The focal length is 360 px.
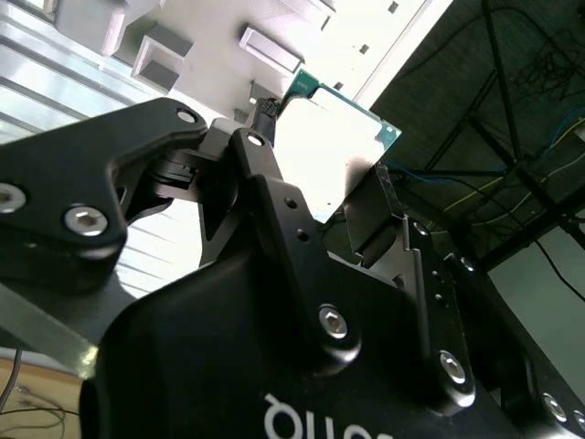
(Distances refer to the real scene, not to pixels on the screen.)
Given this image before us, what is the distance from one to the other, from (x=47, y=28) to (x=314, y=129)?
0.308 m

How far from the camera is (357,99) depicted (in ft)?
1.170

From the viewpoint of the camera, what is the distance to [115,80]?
0.341 m

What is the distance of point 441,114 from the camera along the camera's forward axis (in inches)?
48.65

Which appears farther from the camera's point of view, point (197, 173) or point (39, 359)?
point (39, 359)

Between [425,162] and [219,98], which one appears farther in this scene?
[425,162]

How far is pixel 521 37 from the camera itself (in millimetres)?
1088

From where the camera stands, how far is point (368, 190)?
0.488ft

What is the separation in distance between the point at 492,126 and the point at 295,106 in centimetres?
136.6

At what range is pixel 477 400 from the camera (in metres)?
0.083

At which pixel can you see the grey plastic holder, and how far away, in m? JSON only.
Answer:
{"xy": [183, 37], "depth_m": 0.311}

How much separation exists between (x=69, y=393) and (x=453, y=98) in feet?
4.807

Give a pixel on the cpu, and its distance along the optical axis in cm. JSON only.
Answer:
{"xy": [340, 128], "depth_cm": 13.9}

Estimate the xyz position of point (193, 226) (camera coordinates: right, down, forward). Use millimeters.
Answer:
(-123, 10, 461)

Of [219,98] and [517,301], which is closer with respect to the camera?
[219,98]

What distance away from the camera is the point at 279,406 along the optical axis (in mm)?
59

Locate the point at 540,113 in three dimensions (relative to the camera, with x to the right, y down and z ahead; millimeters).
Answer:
(870, -363, 1245)

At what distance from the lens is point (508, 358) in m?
0.100

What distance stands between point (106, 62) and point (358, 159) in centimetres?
29.3
